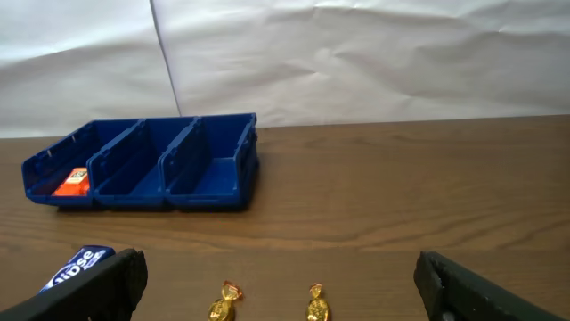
**Tell me: the tray at (142, 169) or the gold candies at (223, 302), which is nearer the camera?**
The gold candies

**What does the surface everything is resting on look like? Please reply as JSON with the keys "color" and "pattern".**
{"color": "brown", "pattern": "wood grain"}

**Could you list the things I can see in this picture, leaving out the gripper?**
Blue bins, an orange item, a blue package, two gold-wrapped candies

**Of the white backdrop at (357, 53) and the spot at pixel (426, 175), which is a longer way from the camera?**
The white backdrop at (357, 53)

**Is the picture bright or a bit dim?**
A bit dim

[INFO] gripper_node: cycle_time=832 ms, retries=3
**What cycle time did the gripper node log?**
The gripper node logged a cycle time of 832 ms.

**How far from the gold candies at (223, 302) is the tray at (142, 169)? (in centimetres)**
About 29.6 centimeters

